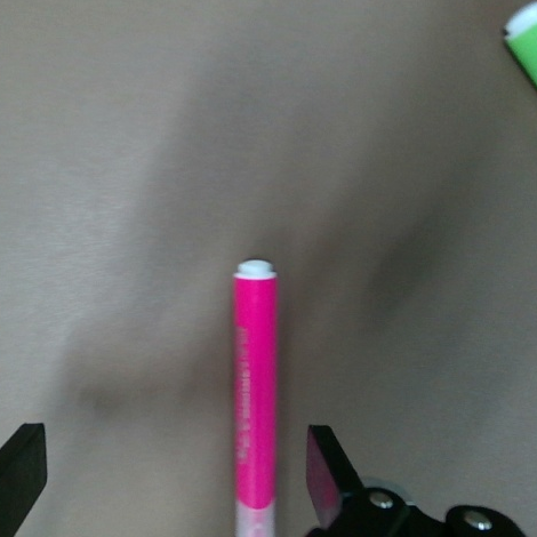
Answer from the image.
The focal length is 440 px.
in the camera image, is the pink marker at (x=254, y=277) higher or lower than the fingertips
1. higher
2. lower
1
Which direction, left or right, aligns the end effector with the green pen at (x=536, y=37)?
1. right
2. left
1
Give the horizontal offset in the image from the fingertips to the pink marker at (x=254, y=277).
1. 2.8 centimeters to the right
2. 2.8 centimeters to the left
1
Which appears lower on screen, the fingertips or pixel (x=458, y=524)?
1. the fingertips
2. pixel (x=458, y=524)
2
